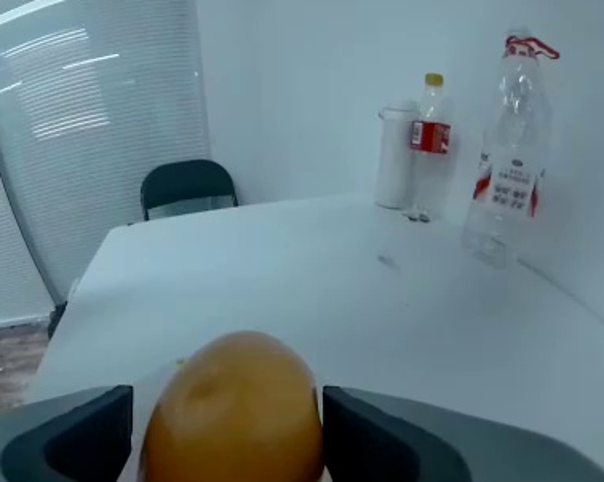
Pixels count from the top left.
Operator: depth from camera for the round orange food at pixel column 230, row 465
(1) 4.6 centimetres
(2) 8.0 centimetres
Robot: (1) 4.6 centimetres
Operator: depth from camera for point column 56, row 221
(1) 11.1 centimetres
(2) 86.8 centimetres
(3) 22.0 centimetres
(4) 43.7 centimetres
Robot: (2) 86.8 centimetres
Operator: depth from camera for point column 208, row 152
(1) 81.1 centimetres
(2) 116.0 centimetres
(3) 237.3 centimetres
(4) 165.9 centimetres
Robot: (2) 116.0 centimetres
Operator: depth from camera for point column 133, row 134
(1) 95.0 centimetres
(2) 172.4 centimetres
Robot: (1) 95.0 centimetres
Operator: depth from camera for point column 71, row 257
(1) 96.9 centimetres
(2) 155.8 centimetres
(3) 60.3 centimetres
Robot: (1) 96.9 centimetres
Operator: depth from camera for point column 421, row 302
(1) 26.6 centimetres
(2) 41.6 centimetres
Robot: (1) 26.6 centimetres
